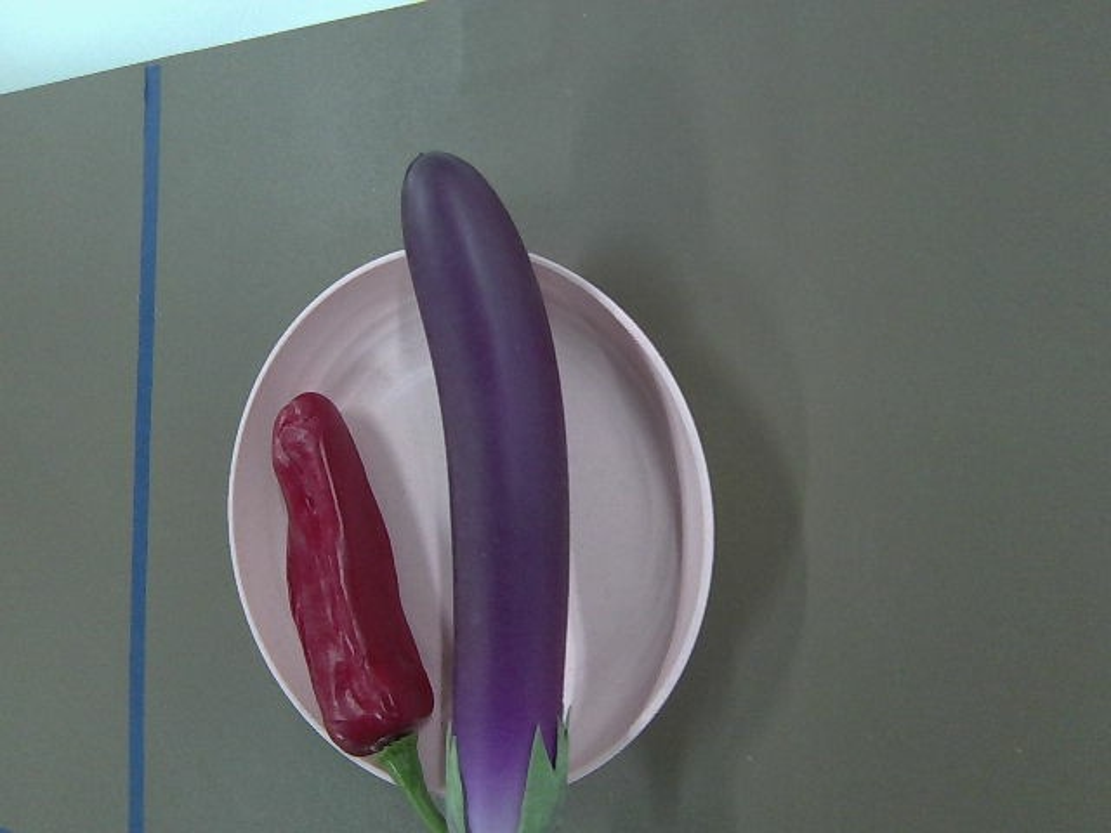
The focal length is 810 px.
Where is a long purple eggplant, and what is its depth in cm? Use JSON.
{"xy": [479, 302], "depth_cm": 26.1}
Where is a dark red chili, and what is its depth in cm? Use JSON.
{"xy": [372, 689], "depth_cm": 31.4}
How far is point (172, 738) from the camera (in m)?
0.39
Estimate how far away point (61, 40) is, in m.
0.42
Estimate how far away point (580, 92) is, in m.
0.33
